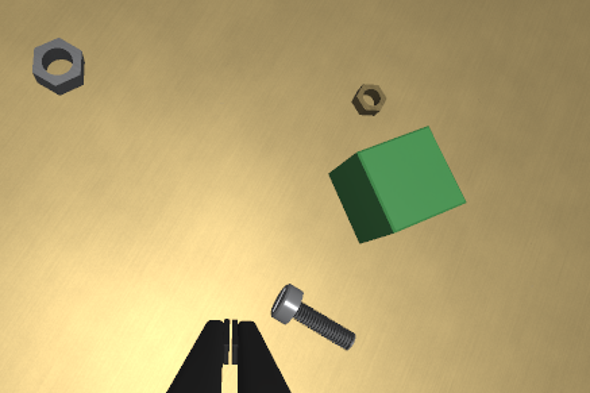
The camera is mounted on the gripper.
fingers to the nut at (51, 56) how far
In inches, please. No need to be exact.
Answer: The gap is 5 in.
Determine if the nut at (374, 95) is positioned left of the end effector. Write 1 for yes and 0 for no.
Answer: 0
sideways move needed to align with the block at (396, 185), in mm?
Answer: About 63 mm to the right.
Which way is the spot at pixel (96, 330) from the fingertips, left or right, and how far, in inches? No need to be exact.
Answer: 2 in to the left, more or less.
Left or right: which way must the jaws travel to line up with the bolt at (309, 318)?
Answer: I'm going with right.
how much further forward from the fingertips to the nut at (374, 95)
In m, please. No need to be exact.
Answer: I'd say 0.08 m.
